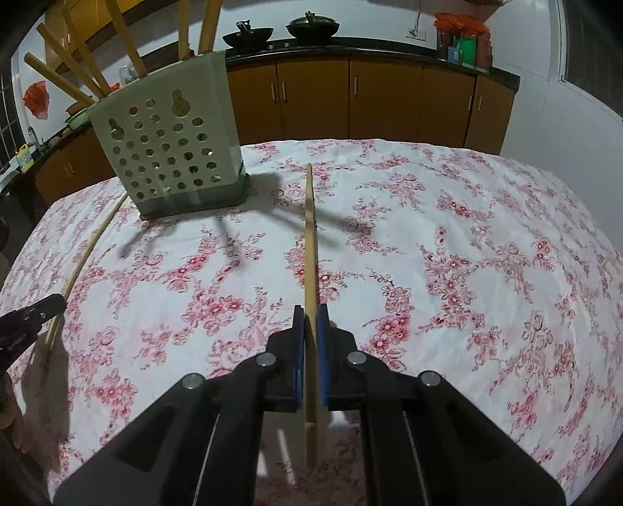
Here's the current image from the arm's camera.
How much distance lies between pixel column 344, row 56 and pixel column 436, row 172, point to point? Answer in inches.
44.5 in
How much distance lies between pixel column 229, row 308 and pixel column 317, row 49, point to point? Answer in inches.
52.6 in
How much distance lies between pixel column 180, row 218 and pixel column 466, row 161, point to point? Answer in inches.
15.1 in
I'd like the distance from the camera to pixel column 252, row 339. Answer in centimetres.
13.3 cm
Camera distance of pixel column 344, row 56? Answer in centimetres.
91.6 cm
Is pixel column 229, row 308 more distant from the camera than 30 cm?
Nope
